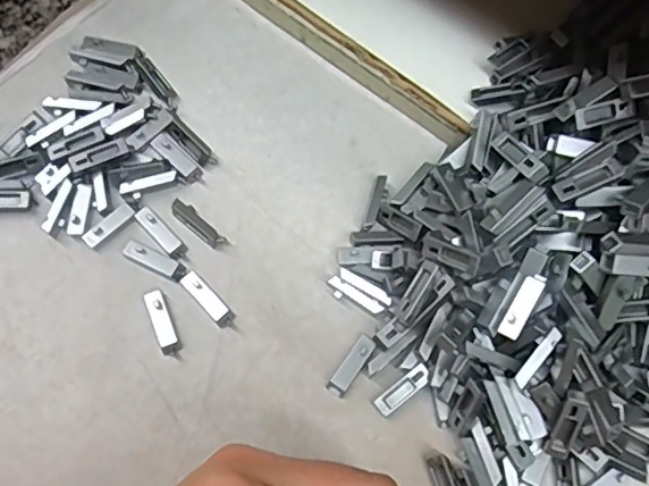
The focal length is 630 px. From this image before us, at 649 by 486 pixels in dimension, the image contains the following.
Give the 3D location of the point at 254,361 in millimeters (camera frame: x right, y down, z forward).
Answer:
(-27, 46, 247)

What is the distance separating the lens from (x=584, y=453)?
227 mm

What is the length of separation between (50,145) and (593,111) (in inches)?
8.49

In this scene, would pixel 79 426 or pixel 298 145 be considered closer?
pixel 79 426

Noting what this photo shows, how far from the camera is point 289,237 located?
10.36 inches

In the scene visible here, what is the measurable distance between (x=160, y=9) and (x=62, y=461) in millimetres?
200

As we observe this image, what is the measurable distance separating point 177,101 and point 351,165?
8.2 centimetres

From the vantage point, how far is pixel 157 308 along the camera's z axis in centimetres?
24.9

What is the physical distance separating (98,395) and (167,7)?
178mm

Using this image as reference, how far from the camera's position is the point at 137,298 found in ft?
0.83

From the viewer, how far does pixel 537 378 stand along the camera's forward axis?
22.5 centimetres

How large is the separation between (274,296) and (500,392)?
0.306ft

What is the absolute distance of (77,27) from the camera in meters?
0.28

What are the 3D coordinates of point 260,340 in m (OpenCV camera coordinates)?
(-0.025, 0.038, 0.249)

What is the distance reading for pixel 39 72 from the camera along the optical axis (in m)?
0.28

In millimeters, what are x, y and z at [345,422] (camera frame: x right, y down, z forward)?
(8, 68, 240)

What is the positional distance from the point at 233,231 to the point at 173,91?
0.234 feet

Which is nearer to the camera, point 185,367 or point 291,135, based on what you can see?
point 185,367

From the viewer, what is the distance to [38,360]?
0.804 feet

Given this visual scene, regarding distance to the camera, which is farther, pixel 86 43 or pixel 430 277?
pixel 86 43

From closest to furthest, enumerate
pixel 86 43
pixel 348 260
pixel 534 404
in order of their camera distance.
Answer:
pixel 534 404
pixel 348 260
pixel 86 43

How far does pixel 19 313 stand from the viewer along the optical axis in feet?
0.82

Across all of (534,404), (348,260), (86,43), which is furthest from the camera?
(86,43)
